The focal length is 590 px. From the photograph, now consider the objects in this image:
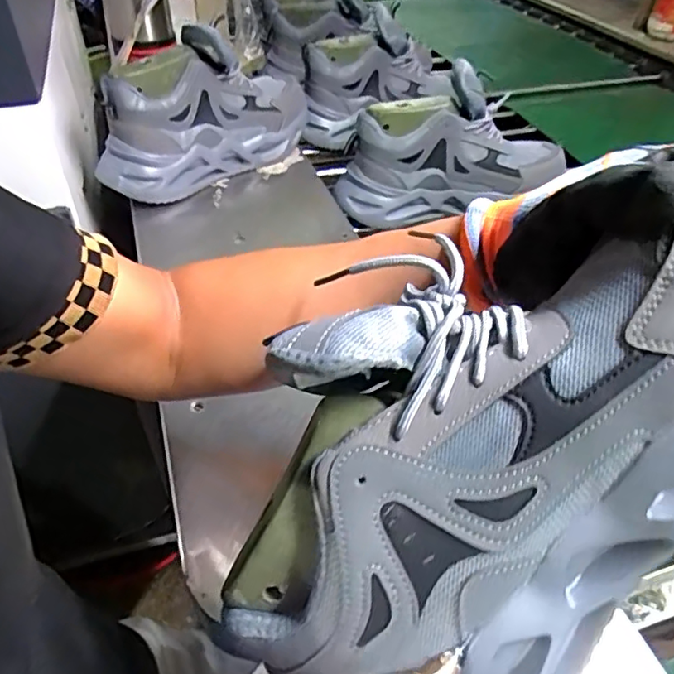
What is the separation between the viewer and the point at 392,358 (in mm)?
210

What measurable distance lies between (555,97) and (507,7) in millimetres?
657

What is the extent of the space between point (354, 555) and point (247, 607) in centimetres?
6.1

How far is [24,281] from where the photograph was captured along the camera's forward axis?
0.268 meters

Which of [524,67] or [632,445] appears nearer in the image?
[632,445]

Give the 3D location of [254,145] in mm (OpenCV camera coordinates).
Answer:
(-108, -252, 770)

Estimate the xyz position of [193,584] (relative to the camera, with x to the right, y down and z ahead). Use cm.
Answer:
(-9.0, 15.5, 36.7)

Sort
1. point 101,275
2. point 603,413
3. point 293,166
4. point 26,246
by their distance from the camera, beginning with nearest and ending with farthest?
point 603,413, point 26,246, point 101,275, point 293,166

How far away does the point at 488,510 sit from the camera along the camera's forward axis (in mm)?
219

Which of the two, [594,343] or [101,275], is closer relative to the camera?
[594,343]

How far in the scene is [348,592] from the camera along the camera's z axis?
22.8 centimetres

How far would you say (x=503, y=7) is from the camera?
1614 mm

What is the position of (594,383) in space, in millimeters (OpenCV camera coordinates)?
(92, 17, 209)

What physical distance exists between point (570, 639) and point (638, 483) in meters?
0.070

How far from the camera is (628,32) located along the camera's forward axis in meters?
1.250

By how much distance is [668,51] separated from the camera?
46.20 inches

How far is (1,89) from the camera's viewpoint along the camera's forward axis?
1.919 feet

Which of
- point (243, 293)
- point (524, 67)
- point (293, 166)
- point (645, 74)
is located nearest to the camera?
point (243, 293)

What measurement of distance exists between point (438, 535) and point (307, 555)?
0.056 m

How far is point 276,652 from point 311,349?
0.435ft

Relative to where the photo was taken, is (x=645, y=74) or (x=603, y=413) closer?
(x=603, y=413)

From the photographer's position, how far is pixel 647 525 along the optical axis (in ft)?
0.712

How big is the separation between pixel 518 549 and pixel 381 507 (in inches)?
2.11
